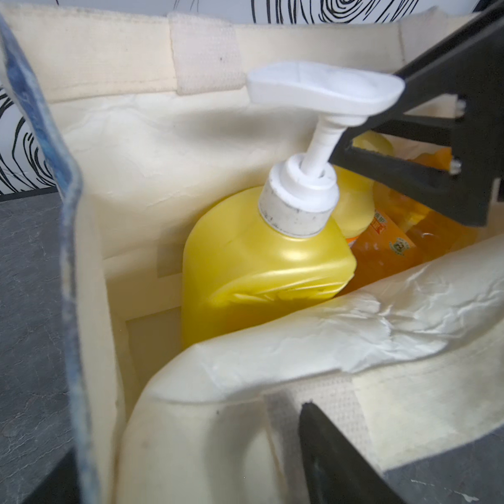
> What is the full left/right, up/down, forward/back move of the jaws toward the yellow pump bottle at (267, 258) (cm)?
2.9 centimetres to the right, 2.2 centimetres up, 6.5 centimetres forward
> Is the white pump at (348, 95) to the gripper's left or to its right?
right
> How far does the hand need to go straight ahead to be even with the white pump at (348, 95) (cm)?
4.5 centimetres
